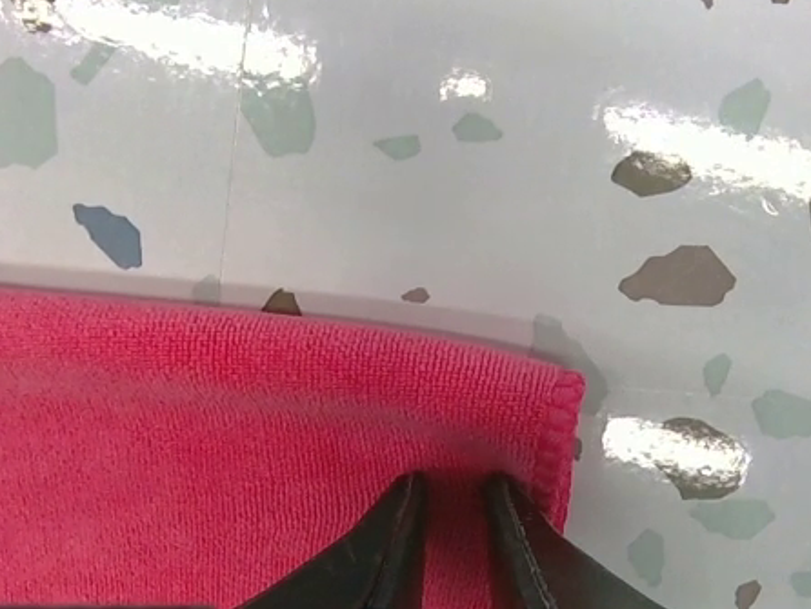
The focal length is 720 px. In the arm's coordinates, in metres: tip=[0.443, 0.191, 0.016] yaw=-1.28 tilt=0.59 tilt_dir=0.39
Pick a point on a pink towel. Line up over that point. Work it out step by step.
Pink towel: at (73, 449)
Going straight down, the gripper lands at: (455, 488)
Offset right in the image ≈ -0.086 m
Offset up in the image ≈ 0.005 m
Image right, in the arm's axes = (cos(yaw), sin(yaw)) = (cos(-1.28), sin(-1.28)) = (0.287, -0.958)
Image up, in the arm's axes = (-sin(yaw), cos(yaw)) = (0.958, 0.287)
Move = offset right * image right + offset up * image up = -0.086 * (0.287, -0.958) + 0.005 * (0.958, 0.287) = (-0.020, 0.084) m
New position = tip + move = (0.443, 0.191) + (-0.020, 0.084) = (0.423, 0.275) m
Length of the move = sqrt((-0.020)^2 + 0.084^2) = 0.086 m
Lined up to begin with (within 0.02 m)? 0.086 >= 0.02, so no
